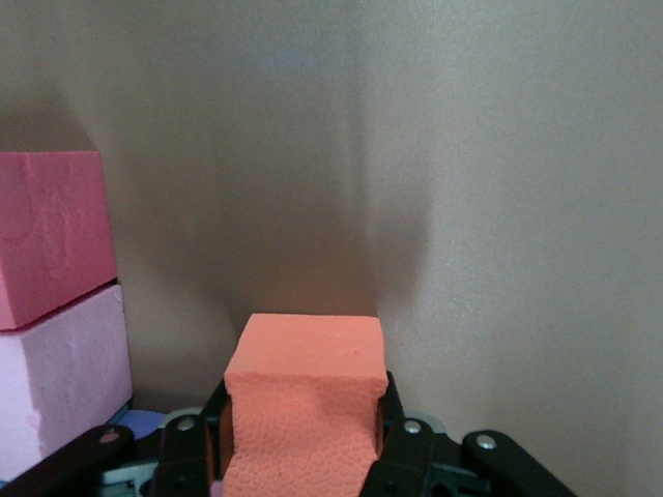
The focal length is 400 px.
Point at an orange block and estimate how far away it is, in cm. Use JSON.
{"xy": [307, 375], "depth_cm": 13.0}
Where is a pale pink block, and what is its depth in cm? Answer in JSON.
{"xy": [65, 375], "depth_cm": 15.8}
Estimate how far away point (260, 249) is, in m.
0.183
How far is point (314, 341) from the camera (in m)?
0.154
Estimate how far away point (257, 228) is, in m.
0.181
